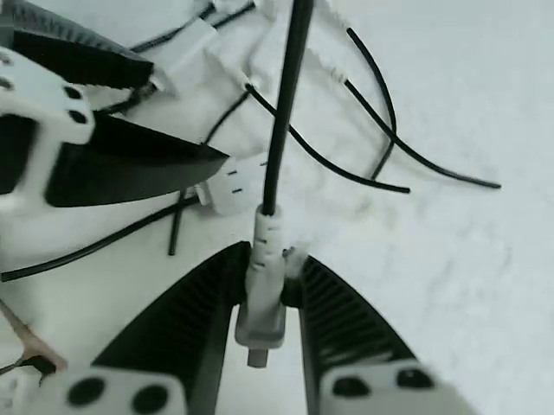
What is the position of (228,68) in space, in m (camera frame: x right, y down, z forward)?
(-0.038, -0.093, 0.262)

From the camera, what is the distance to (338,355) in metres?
0.087

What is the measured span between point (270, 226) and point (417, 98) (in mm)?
200

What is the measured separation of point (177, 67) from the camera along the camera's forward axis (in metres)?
0.257

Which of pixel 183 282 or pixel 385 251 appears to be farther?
pixel 385 251

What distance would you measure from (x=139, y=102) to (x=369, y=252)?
0.633 ft

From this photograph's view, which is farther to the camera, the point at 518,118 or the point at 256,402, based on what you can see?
the point at 518,118

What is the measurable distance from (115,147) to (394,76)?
0.217 meters

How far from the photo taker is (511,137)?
262mm

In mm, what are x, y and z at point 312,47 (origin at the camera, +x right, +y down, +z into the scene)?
(20, -119, 288)

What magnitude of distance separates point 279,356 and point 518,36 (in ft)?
0.911

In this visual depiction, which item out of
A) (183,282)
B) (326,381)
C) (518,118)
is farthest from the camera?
(518,118)

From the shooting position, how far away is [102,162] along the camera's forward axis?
0.370 ft

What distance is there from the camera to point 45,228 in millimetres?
260

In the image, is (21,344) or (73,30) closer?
(73,30)

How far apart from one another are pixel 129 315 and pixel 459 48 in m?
0.288

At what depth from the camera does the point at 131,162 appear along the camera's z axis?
0.121 metres

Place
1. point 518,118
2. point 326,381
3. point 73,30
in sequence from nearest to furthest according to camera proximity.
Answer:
point 326,381, point 73,30, point 518,118

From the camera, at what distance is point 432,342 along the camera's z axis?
0.749ft

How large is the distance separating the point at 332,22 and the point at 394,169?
0.122m

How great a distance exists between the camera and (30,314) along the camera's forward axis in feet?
0.802

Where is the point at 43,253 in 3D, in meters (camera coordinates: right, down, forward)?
(-0.158, 0.030, 0.256)

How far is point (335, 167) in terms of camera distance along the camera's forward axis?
0.255 meters
